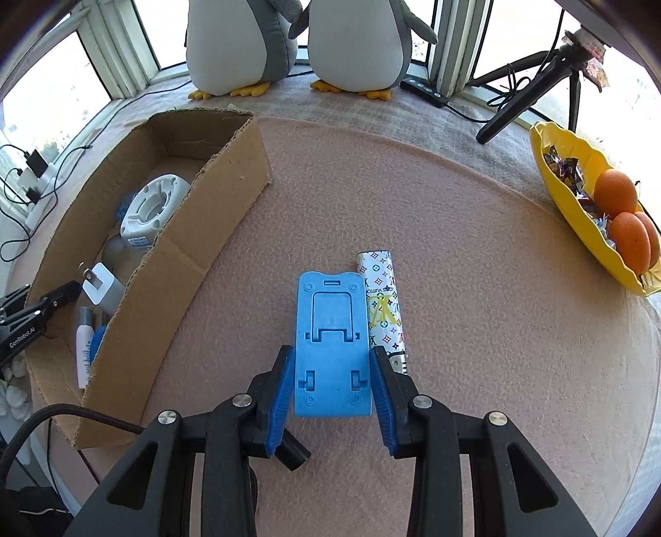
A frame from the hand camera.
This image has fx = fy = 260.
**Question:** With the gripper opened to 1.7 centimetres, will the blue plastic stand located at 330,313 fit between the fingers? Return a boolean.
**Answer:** false

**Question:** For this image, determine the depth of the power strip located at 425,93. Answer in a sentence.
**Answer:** It's 24.2 centimetres away.

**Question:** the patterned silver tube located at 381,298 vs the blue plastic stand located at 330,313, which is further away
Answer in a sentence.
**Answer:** My answer is the patterned silver tube.

